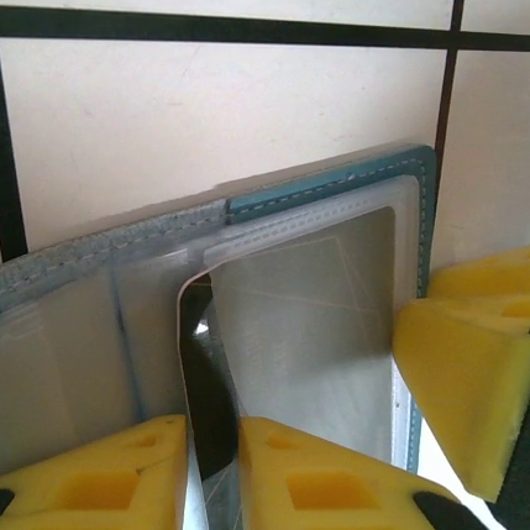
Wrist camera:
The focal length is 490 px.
Verify: TCP axis passes within 3.1 cm of the card holder at column 332, row 187. Reply YES or NO. -> NO
In the direction the gripper is pointing, how far off is the card holder at column 332, row 187? Roughly is fine. Answer in a sentence. -> That'd be 3 cm.
Quick one: depth of the dark credit card at column 206, row 370? Roughly is fine. Answer in a sentence. -> It's roughly 9 cm from the lens.
In the wrist-mounted camera's picture, how far above or below the tool's aim does the dark credit card at column 206, row 370 appear? Roughly is fine. Tell me briefly. -> 1 cm up.
